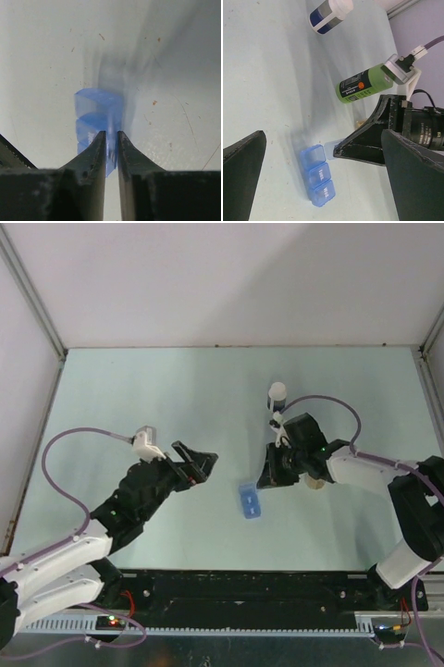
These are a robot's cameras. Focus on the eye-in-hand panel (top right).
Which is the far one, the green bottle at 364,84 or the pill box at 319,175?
The green bottle

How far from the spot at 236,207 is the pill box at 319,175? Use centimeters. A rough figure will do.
21 cm

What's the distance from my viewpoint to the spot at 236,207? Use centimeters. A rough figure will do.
10 cm

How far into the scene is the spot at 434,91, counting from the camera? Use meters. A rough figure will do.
0.75 m

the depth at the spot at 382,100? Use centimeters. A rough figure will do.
29 cm

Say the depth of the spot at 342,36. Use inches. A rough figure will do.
20 in

